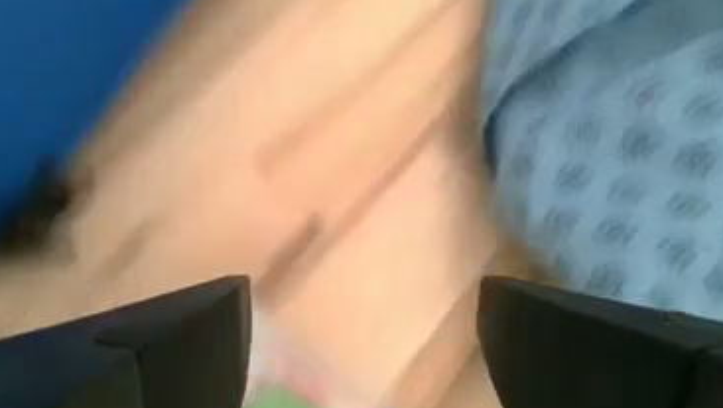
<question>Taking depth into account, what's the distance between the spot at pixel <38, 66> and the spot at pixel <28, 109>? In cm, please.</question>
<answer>1.2 cm</answer>
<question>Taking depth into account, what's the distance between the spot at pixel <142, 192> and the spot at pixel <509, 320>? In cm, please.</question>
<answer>14.6 cm</answer>
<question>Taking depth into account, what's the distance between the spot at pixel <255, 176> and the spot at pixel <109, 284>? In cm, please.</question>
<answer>5.9 cm</answer>
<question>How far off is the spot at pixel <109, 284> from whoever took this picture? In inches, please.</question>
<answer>7.8 in</answer>
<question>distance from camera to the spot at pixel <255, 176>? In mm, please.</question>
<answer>216 mm</answer>
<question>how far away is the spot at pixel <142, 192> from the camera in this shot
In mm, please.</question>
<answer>208 mm</answer>
